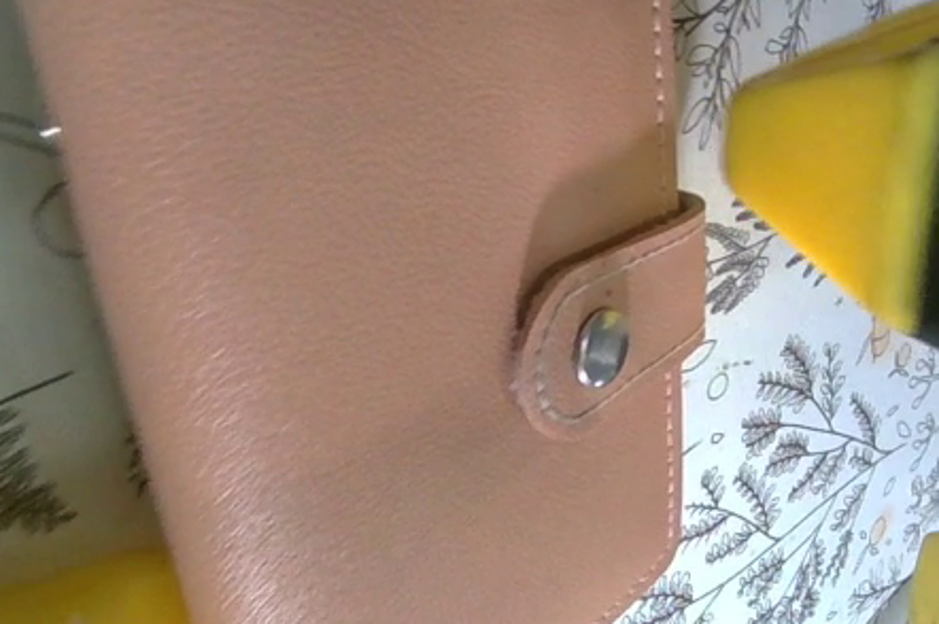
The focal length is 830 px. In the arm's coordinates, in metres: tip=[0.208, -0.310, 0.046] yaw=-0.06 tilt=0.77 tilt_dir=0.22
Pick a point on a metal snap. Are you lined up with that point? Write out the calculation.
Metal snap: pixel (600, 347)
Where the gripper would land, going straight down: (498, 547)
Offset right in the image ~ 0.013 m
Offset up in the image ~ 0.024 m
Image right, in the arm's axes = (cos(yaw), sin(yaw)) = (cos(-0.06), sin(-0.06)) = (0.998, -0.060)
Image up, in the arm's axes = (-sin(yaw), cos(yaw)) = (0.060, 0.998)
Move = offset right * image right + offset up * image up = 0.013 * (0.998, -0.060) + 0.024 * (0.060, 0.998) = (0.014, 0.023) m
Target = tip + move = (0.208, -0.310) + (0.014, 0.023) = (0.222, -0.287) m
Length of the move = sqrt(0.014**2 + 0.023**2) = 0.027 m
Lined up (within 0.02 m)? 0.027 >= 0.02, so no
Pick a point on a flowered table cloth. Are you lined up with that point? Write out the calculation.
Flowered table cloth: pixel (850, 470)
Where the gripper would land, going straight down: (498, 547)
Offset right in the image ~ 0.138 m
Offset up in the image ~ -0.049 m (as if seen from straight overhead; perspective puts the point's pixel above the landing spot)
Image right, in the arm's axes = (cos(yaw), sin(yaw)) = (cos(-0.06), sin(-0.06)) = (0.998, -0.060)
Image up, in the arm's axes = (-sin(yaw), cos(yaw)) = (0.060, 0.998)
Move = offset right * image right + offset up * image up = 0.138 * (0.998, -0.060) + (-0.049) * (0.060, 0.998) = (0.135, -0.057) m
Target = tip + move = (0.208, -0.310) + (0.135, -0.057) = (0.343, -0.367) m
Length of the move = sqrt(0.135**2 + (-0.057)**2) = 0.147 m
Lined up (within 0.02 m)? 0.147 >= 0.02, so no
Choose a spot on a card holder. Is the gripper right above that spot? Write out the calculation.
Card holder: pixel (364, 300)
Where the gripper would land, going straight down: (498, 547)
Offset right in the image ~ -0.016 m
Offset up in the image ~ 0.035 m
Image right, in the arm's axes = (cos(yaw), sin(yaw)) = (cos(-0.06), sin(-0.06)) = (0.998, -0.060)
Image up, in the arm's axes = (-sin(yaw), cos(yaw)) = (0.060, 0.998)
Move = offset right * image right + offset up * image up = -0.016 * (0.998, -0.060) + 0.035 * (0.060, 0.998) = (-0.014, 0.036) m
Target = tip + move = (0.208, -0.310) + (-0.014, 0.036) = (0.194, -0.274) m
Length of the move = sqrt((-0.014)**2 + 0.036**2) = 0.039 m
Lined up (within 0.02 m)? 0.039 >= 0.02, so no
